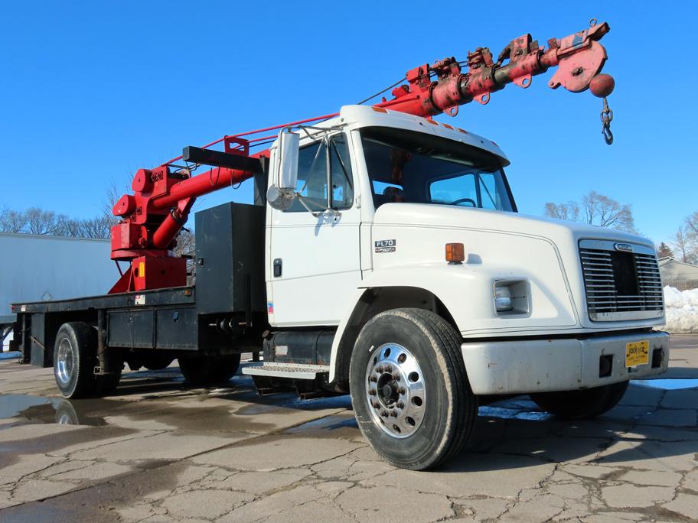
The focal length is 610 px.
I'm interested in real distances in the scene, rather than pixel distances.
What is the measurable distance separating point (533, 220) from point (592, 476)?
173 centimetres

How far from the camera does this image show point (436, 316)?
4.19 meters

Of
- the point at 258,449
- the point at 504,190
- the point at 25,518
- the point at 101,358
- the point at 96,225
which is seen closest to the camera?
the point at 25,518

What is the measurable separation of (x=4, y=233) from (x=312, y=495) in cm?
1971

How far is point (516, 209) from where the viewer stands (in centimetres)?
607

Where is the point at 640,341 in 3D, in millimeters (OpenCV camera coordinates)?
(2092, 574, 4406)

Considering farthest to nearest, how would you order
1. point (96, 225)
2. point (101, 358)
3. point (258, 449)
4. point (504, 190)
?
1. point (96, 225)
2. point (101, 358)
3. point (504, 190)
4. point (258, 449)

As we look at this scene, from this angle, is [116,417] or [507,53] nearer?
[507,53]

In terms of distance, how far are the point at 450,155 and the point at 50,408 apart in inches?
241

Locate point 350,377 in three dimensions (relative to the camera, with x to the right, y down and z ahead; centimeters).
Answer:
(1, 87, 459)

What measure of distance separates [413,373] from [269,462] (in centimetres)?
136

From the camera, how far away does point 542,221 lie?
431 centimetres

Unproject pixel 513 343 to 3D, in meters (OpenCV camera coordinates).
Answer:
(1.04, 0.52, 3.89)

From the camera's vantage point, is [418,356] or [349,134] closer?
[418,356]

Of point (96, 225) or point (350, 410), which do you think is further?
point (96, 225)

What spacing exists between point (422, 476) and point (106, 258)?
21.0 metres

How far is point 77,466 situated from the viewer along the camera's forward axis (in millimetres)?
4785

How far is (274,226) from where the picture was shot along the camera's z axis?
5840 mm

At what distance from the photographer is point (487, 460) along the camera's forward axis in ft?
14.4

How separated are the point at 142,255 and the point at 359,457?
6.08 m

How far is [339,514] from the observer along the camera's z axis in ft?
11.1

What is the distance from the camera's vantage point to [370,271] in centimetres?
487

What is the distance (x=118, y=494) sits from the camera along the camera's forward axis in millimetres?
4012
